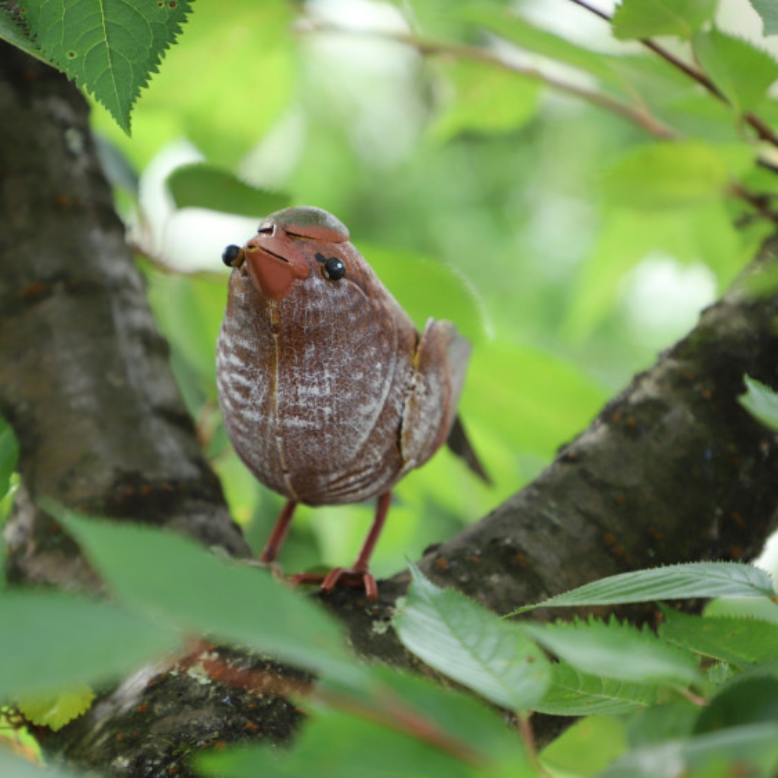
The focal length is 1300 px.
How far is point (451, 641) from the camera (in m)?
0.340
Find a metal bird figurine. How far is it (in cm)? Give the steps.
Position in the image: (330, 377)
Edges: (281, 212), (375, 596)
Apparent size = sqrt((375 - 281)^2 + (596 - 212)^2) = 395 px
Actual size ≈ 14.2 cm
Depth = focal length * actual size / apparent size = 1300 * 14.2 / 395 = 46.7 cm
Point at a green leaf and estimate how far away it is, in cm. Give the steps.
Position in the image: (210, 594)
Edges: (44, 506), (359, 672)
Apparent size = sqrt((359 - 44)^2 + (672 - 506)^2) = 356 px
Actual size ≈ 8.2 cm
Depth = focal length * actual size / apparent size = 1300 * 8.2 / 356 = 29.9 cm
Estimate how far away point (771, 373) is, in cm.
59.0
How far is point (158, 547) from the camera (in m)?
0.304
